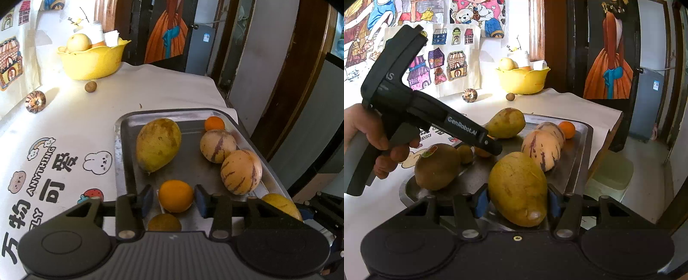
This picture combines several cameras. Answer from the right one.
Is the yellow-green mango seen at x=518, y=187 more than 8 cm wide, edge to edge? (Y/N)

N.

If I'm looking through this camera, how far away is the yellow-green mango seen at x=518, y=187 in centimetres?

10.8

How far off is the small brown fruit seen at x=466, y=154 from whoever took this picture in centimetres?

21.8

